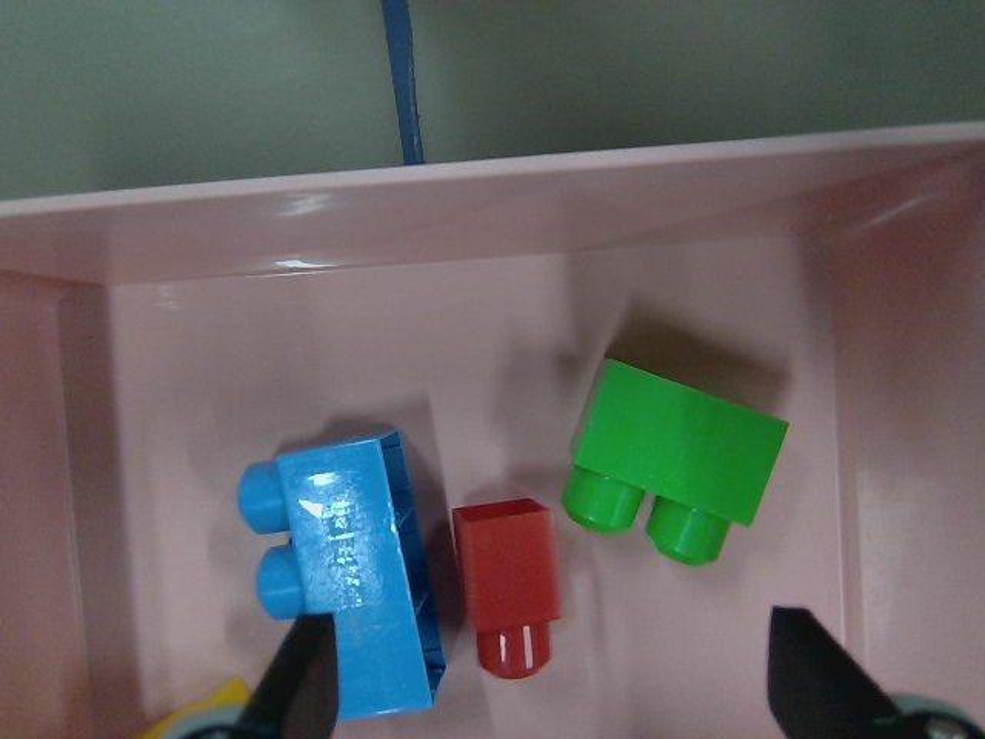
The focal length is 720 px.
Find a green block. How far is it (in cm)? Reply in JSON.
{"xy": [676, 459], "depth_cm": 23.8}
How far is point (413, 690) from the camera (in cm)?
24.5
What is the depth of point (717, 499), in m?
0.24
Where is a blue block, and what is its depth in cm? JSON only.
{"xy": [357, 579], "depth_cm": 24.5}
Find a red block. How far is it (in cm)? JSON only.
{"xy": [508, 582], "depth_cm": 24.3}
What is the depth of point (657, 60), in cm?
26.8
